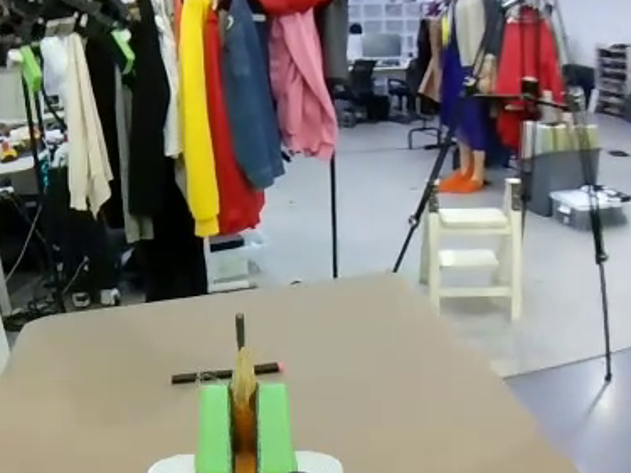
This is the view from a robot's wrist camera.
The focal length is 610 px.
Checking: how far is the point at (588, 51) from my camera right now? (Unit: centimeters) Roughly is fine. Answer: Somewhere near 638 cm.
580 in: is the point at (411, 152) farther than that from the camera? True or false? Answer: False
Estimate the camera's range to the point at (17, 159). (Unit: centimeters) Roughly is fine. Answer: It's roughly 280 cm from the lens.
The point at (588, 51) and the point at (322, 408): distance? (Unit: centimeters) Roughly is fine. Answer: Roughly 695 cm.
